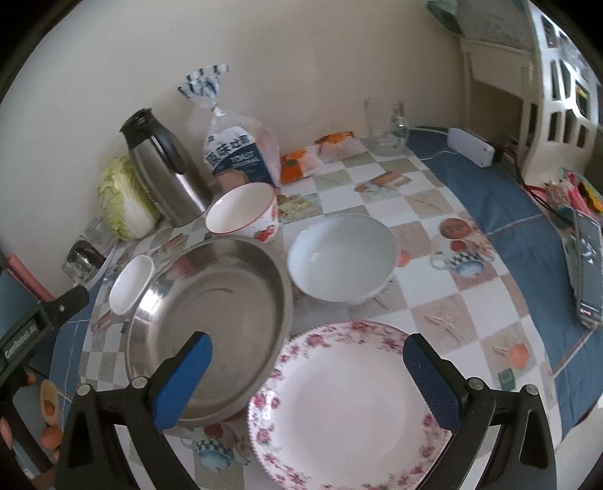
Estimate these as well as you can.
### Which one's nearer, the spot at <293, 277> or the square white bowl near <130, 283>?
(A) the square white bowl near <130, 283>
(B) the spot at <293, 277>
B

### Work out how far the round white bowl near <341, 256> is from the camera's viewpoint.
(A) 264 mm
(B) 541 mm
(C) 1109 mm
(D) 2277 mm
A

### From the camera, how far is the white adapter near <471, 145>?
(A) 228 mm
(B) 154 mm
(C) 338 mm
C

